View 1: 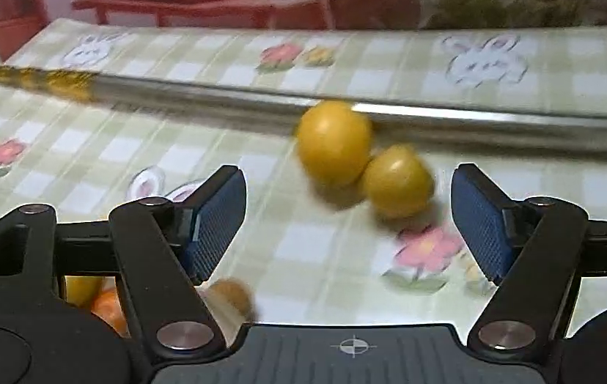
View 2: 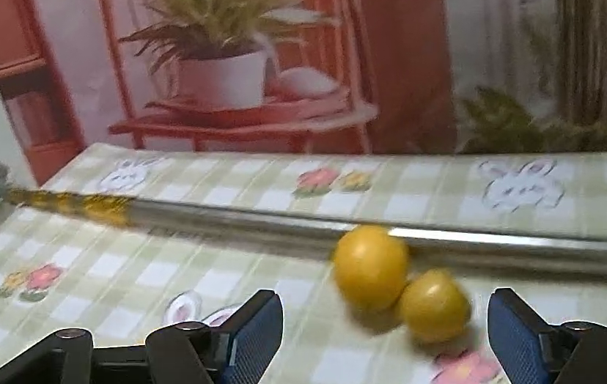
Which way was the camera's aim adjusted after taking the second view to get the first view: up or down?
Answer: down
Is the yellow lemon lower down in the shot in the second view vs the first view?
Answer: yes
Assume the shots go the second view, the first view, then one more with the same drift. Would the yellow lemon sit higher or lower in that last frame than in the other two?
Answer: higher
